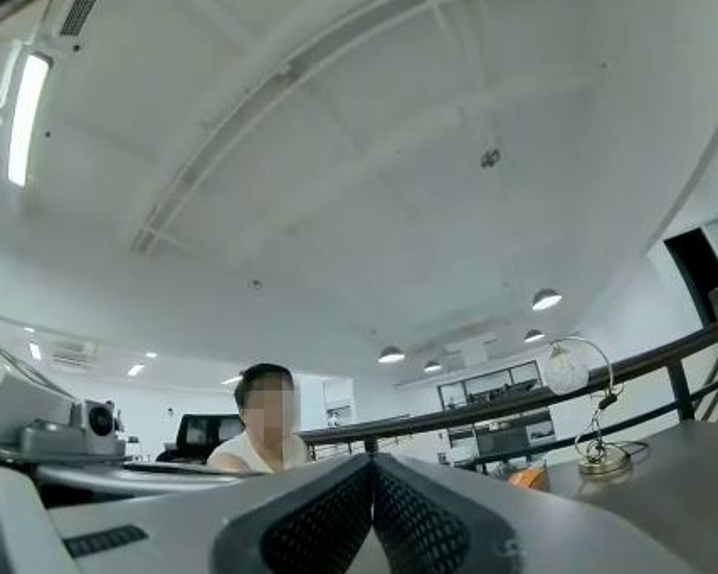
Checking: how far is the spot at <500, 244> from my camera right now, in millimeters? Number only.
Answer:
3107
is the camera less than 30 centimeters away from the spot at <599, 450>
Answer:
no
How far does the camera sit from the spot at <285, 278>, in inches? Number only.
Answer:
131.6
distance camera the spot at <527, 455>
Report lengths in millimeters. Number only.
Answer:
600
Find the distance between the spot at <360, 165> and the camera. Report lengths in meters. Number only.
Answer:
2.237
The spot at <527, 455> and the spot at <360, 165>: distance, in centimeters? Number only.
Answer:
235.9
